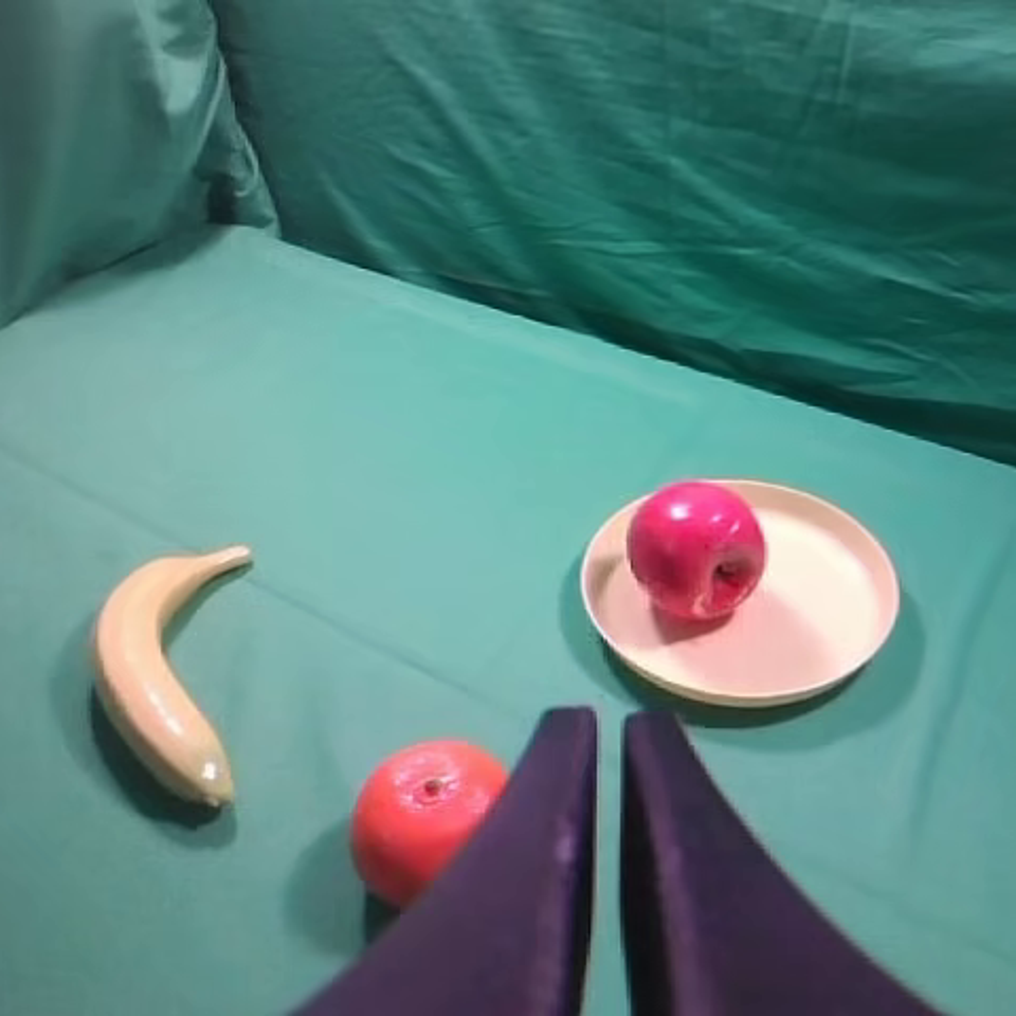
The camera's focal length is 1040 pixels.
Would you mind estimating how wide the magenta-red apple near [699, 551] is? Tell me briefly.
Around 76 mm across.
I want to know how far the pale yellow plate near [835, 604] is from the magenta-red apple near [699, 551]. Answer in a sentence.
I get 109 mm.
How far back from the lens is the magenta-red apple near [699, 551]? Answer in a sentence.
The magenta-red apple near [699, 551] sits about 571 mm away.
